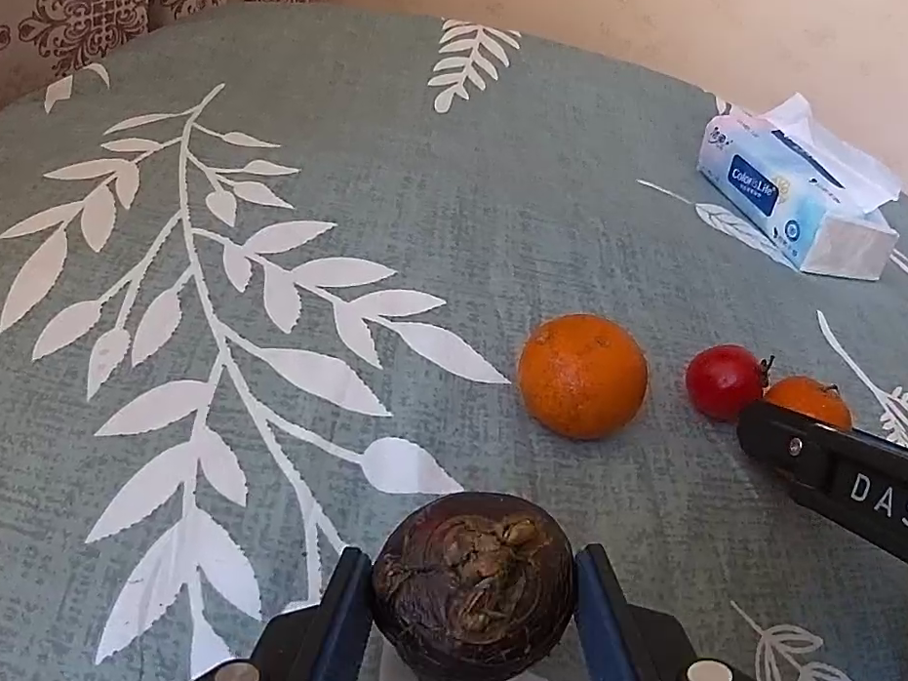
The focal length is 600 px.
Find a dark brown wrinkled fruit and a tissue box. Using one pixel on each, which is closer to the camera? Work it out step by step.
Dark brown wrinkled fruit: at (476, 577), depth: about 10.6 cm
Tissue box: at (752, 163), depth: about 32.4 cm
Compare the depths: 10.6 < 32.4
Closer to the camera: dark brown wrinkled fruit
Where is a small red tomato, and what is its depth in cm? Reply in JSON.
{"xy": [725, 379], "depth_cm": 19.4}
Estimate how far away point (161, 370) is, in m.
0.17
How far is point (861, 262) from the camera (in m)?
0.31
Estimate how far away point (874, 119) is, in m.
0.92
